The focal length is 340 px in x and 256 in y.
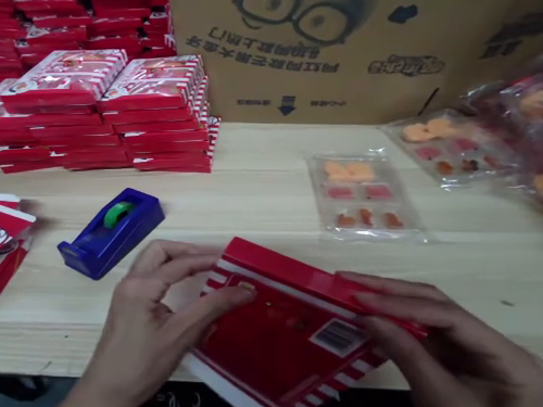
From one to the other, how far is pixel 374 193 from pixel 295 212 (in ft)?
0.435

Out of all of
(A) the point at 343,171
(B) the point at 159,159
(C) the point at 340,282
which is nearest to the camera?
(C) the point at 340,282

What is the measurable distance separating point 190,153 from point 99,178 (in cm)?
18.7

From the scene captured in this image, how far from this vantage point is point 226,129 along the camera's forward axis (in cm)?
70.5

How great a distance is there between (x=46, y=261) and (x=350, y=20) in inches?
25.66

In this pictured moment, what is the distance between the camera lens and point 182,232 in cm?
49.8

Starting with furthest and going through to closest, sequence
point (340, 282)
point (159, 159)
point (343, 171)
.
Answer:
1. point (343, 171)
2. point (159, 159)
3. point (340, 282)

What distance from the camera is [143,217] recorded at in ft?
1.517

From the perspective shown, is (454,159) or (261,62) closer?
(261,62)

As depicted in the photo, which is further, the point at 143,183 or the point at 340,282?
the point at 143,183

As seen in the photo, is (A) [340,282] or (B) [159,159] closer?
(A) [340,282]

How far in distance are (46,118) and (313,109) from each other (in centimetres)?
50.1

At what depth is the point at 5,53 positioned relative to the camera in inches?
24.00

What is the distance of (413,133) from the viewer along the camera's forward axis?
2.289 feet

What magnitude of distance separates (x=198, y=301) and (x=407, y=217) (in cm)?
39.6

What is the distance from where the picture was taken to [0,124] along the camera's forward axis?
461mm

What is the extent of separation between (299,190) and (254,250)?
0.353 metres

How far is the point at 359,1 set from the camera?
48.1cm

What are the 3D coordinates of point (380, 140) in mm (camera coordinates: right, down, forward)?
(205, -168, 706)

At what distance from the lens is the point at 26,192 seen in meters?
0.533

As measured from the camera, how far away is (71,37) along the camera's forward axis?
2.090ft

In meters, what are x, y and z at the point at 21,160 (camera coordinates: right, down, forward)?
(-0.441, -0.097, 0.528)

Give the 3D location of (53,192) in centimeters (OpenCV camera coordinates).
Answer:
(-38.0, -2.3, 54.1)
